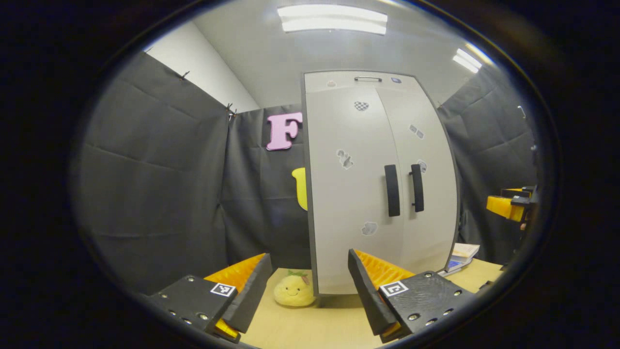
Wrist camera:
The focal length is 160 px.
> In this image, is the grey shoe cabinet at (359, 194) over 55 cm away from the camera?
No.
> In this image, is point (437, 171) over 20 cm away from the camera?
Yes.
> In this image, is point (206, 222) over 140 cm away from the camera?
No.
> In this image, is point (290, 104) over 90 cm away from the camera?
Yes.
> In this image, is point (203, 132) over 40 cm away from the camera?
Yes.
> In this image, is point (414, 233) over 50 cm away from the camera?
No.
